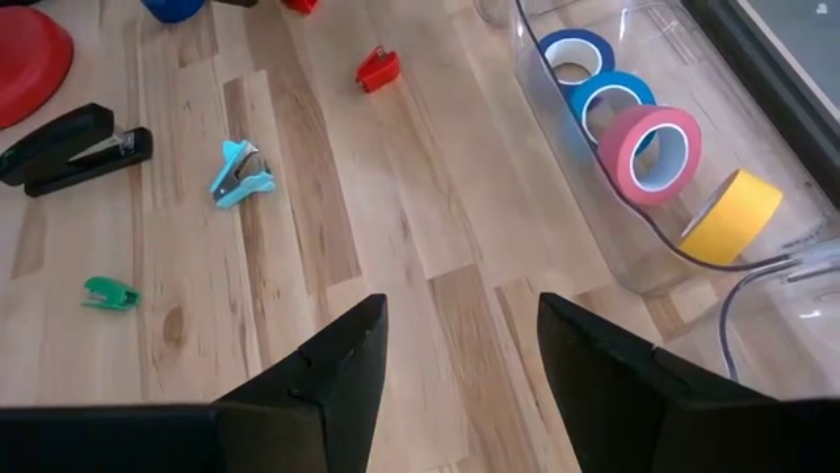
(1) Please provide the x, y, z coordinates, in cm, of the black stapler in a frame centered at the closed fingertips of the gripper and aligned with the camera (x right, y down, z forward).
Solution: -31.0, -9.5, 25.7
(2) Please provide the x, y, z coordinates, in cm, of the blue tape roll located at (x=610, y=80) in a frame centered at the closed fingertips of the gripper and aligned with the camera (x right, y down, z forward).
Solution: 11.3, -12.3, 17.6
